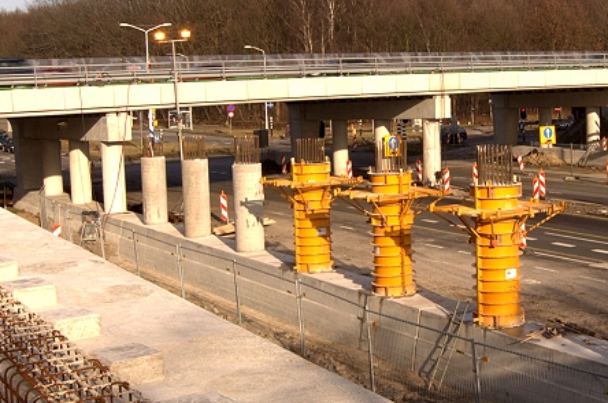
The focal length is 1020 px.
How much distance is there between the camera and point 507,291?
54.4ft

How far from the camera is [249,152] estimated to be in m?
28.9

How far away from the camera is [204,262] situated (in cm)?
2407

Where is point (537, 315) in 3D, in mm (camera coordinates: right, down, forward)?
(4720, 2318, 20317)

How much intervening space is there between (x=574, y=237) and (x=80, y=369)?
23.3 metres

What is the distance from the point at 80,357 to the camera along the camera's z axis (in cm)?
1031

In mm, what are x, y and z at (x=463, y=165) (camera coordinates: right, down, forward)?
(8887, -2015, 56111)

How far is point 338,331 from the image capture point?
1930 centimetres

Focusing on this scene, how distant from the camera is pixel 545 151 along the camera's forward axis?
54.7 metres

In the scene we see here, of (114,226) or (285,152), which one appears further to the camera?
(285,152)

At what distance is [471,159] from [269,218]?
2683cm

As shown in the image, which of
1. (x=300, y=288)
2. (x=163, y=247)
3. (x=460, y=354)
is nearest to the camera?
(x=460, y=354)

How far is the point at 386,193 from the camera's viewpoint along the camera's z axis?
63.1 feet

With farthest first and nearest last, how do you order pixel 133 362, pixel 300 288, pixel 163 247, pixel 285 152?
pixel 285 152 > pixel 163 247 > pixel 300 288 > pixel 133 362

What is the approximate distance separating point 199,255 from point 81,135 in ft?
56.7

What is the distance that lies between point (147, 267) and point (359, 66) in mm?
21856

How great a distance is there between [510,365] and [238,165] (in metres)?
13.9

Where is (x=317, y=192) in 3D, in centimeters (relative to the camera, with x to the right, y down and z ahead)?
(29, -19, 2161)

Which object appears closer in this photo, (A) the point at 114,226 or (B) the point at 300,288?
(B) the point at 300,288

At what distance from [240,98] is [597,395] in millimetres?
30309

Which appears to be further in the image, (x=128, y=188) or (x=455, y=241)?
(x=128, y=188)

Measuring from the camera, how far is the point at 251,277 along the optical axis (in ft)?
71.1

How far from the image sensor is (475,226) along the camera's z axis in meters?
16.8
